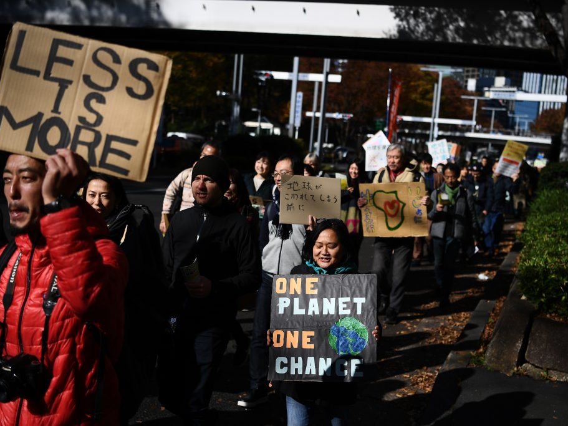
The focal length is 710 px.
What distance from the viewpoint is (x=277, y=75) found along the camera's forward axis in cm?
3503

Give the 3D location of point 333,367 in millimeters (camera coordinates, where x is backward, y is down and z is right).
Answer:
(-3894, 841, 269)

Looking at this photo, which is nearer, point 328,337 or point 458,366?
point 328,337

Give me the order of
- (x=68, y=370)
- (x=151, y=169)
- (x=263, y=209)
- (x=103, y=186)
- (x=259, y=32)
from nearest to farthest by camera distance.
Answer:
(x=68, y=370) < (x=103, y=186) < (x=263, y=209) < (x=259, y=32) < (x=151, y=169)

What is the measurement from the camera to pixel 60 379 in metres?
2.64

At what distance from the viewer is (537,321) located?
19.9 feet

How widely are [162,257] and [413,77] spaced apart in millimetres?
63715

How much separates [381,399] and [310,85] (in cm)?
5592

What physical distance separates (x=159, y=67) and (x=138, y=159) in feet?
1.28

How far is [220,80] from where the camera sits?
50596 mm

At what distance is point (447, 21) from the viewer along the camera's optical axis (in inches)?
811

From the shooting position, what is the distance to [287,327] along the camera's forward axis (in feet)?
13.1

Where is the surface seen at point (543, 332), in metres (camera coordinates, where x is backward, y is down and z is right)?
(-6.03, 1.01, 2.19)

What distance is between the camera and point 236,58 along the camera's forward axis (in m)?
43.0

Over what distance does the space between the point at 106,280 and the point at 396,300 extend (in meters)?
6.26

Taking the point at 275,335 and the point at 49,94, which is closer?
the point at 49,94

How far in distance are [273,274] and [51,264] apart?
126 inches

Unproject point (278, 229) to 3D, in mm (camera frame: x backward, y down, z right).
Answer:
(-5832, 138, -46)

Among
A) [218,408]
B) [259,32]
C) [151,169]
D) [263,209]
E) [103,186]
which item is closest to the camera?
[103,186]

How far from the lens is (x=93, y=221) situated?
273 cm

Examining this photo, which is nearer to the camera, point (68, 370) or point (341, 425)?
point (68, 370)

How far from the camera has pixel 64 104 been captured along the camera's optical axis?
295 centimetres

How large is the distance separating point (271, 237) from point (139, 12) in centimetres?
1725
